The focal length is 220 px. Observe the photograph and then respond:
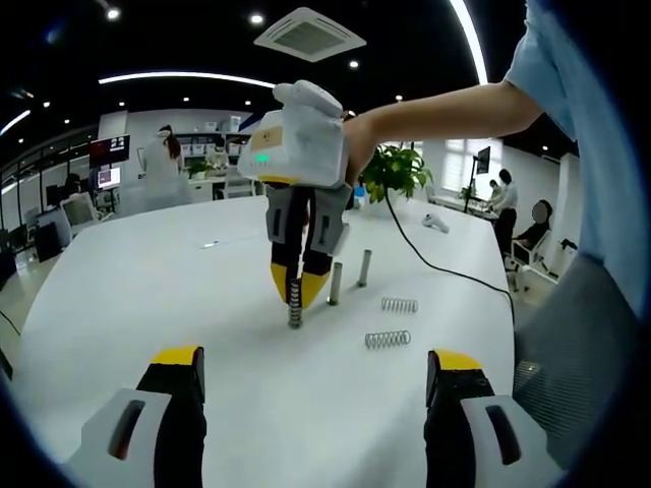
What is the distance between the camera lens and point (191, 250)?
0.402m

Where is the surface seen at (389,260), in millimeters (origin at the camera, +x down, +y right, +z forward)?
(17, 146, 439)

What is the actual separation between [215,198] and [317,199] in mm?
3117

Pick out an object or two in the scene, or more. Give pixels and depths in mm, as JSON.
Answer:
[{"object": "sprung pin", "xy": [294, 302], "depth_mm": 221}, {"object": "plant", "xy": [392, 172], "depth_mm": 735}, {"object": "bare pins", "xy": [336, 282], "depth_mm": 271}, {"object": "loose springs", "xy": [388, 338], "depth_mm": 226}]

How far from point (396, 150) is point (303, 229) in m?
0.711

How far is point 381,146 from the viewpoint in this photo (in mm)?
776

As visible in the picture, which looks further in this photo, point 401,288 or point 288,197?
point 401,288

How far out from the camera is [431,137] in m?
0.203

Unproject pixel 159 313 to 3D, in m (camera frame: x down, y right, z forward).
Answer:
(0.079, -0.208, 0.214)

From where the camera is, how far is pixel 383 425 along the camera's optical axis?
0.125 meters

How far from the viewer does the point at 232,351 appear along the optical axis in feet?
0.618

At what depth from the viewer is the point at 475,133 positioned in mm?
184

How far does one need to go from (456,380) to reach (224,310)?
25.5 cm

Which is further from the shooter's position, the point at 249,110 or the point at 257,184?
the point at 249,110

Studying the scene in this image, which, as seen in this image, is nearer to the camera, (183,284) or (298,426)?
(298,426)

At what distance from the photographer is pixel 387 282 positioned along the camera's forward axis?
0.353 m

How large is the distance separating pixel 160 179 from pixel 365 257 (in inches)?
43.89

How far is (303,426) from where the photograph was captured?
12.5 cm
